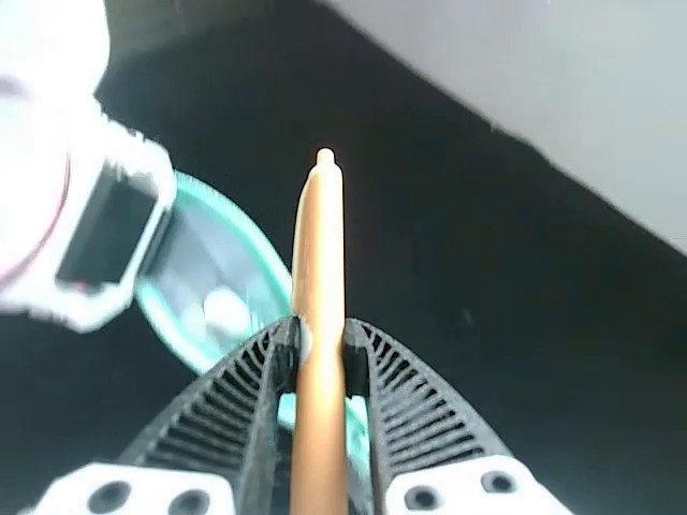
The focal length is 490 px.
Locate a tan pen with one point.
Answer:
(320, 268)

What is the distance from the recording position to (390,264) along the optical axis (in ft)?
1.56

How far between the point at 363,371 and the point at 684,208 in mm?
495

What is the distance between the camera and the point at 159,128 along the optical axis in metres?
0.58

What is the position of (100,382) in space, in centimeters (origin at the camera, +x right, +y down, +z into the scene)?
(-19.0, 10.6, 39.1)

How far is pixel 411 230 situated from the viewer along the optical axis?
50.4 cm

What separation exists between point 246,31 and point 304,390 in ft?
2.33

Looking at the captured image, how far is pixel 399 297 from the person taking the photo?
452mm

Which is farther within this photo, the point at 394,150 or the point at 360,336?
the point at 394,150

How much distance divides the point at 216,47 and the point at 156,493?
28.09 inches

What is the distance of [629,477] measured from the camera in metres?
0.36

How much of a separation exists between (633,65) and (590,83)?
45 millimetres

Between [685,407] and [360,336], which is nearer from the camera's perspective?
[360,336]

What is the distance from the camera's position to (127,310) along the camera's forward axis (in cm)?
42.8

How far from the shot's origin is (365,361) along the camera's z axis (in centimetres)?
11.8

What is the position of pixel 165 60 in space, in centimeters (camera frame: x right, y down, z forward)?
(-23.3, -25.7, 66.3)

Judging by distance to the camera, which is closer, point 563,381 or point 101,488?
point 101,488

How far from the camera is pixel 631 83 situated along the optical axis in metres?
0.46
